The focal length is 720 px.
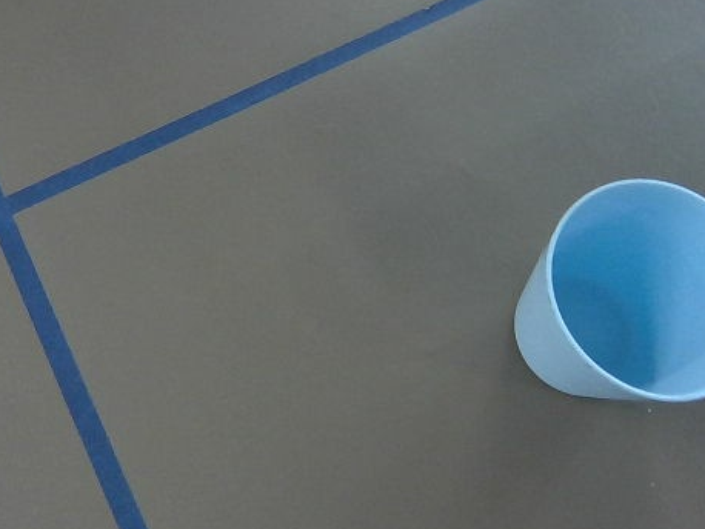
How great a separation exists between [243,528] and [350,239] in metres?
0.131

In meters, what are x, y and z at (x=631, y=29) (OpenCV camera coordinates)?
(0.147, -0.123, 0.371)

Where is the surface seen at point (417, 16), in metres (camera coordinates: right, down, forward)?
(0.034, -0.128, 0.365)

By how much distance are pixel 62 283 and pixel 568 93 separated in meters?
0.259

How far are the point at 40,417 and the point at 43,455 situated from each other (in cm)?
1.6

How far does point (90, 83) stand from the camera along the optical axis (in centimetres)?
34.3

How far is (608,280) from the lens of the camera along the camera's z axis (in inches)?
12.29

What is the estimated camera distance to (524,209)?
1.115ft

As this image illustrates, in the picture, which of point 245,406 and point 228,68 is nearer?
point 245,406

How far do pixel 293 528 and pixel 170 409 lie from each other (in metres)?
0.071

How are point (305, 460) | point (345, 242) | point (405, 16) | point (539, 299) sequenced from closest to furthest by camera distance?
point (539, 299) → point (305, 460) → point (345, 242) → point (405, 16)

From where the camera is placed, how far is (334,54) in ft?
1.167

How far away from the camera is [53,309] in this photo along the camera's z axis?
0.313 meters

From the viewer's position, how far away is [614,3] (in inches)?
14.76

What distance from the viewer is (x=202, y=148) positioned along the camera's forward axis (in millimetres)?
338

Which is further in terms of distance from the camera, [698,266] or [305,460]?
[305,460]

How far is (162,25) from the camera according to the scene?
13.96 inches

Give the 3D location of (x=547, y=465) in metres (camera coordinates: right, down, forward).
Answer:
(0.083, 0.085, 0.308)

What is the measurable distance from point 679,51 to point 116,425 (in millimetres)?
330

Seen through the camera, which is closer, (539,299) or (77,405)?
(539,299)

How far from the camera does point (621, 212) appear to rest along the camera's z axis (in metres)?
0.275

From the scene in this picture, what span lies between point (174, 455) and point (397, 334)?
4.22 inches

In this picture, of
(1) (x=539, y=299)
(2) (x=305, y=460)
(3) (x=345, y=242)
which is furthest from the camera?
(3) (x=345, y=242)
